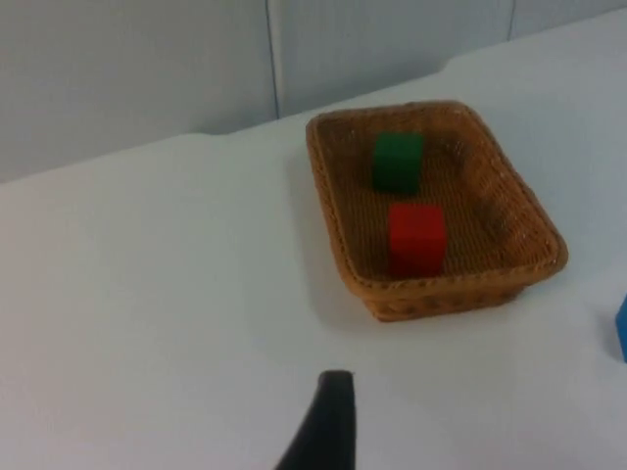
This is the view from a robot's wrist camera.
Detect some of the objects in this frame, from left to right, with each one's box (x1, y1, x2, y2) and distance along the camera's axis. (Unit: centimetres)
- brown wicker basket: [307, 102, 568, 321], 58.5 cm
- green cube: [372, 132, 423, 195], 62.7 cm
- red cube: [388, 203, 447, 277], 53.2 cm

